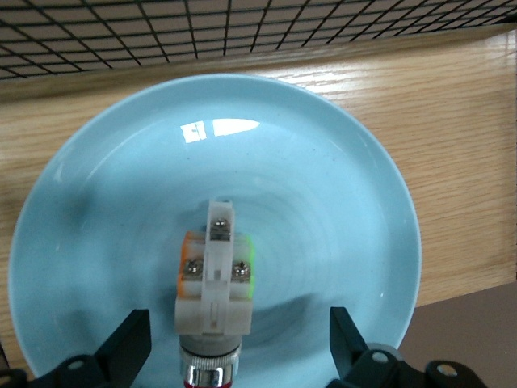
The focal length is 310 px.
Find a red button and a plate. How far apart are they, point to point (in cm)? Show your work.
Red button: pixel (215, 284), depth ≈ 11.9 cm
Plate: pixel (339, 193), depth ≈ 15.9 cm
Offset in the image plane ≈ 6.7 cm
Depth offset = 15.9 - 11.9 = 4.0 cm
Distance = √(offset in the image plane² + depth offset²) = √(6.7² + 4.0²) = 7.8 cm
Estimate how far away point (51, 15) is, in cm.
9.9
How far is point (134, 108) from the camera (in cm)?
12.5
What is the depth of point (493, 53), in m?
0.169
